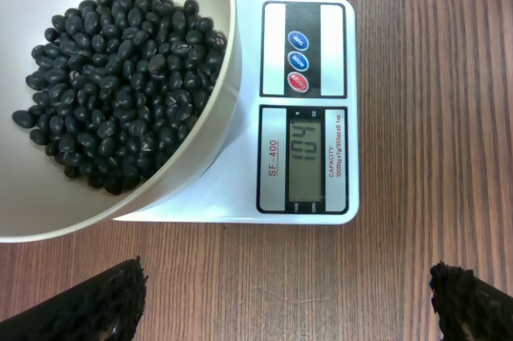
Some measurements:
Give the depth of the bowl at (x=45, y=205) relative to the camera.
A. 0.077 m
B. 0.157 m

B. 0.157 m

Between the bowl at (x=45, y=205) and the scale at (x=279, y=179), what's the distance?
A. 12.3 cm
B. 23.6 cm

A. 12.3 cm

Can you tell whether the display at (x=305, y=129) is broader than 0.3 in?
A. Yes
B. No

A. Yes

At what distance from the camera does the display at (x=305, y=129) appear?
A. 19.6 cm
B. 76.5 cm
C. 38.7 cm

A. 19.6 cm

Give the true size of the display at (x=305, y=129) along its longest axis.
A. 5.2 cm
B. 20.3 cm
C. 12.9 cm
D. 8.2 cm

A. 5.2 cm

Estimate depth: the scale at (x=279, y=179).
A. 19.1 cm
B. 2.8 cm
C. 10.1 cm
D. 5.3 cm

A. 19.1 cm

